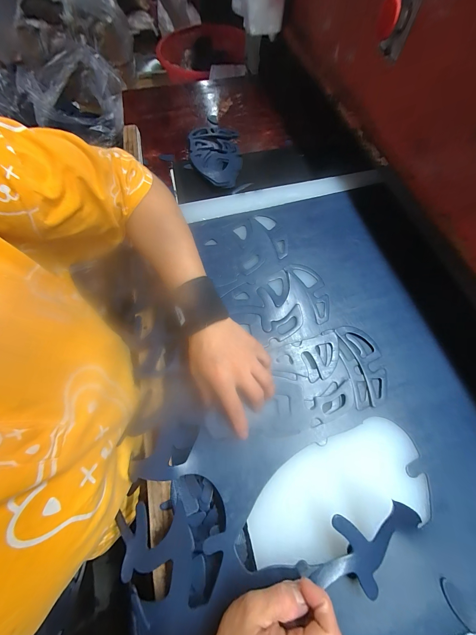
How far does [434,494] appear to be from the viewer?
0.262 m

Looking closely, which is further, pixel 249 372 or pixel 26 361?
pixel 249 372

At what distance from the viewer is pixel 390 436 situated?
0.945ft

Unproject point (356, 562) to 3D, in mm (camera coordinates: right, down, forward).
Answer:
(110, 227, 219)

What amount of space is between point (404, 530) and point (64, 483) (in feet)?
1.077

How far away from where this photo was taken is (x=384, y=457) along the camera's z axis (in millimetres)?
279

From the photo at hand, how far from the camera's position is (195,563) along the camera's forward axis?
0.258 m

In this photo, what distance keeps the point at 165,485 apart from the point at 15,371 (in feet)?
0.720

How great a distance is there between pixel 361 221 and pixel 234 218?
229 millimetres

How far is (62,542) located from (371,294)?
1.407 ft

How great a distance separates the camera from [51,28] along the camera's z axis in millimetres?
838

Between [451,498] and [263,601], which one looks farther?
[451,498]

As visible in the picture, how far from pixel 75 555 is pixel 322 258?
442 millimetres

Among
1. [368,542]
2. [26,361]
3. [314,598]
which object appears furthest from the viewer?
[368,542]

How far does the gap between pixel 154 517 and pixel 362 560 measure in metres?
0.223

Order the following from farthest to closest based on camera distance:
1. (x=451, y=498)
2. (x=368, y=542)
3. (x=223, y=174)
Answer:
(x=223, y=174), (x=451, y=498), (x=368, y=542)

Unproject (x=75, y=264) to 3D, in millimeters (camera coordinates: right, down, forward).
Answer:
(-204, -67, 296)

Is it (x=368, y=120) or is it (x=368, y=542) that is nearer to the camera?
(x=368, y=542)

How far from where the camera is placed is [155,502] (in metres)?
0.283

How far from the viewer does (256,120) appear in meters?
0.630

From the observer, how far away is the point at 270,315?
1.149ft

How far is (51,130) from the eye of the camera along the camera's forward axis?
21.8cm

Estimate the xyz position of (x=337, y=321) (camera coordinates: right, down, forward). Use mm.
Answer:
(146, 6, 345)
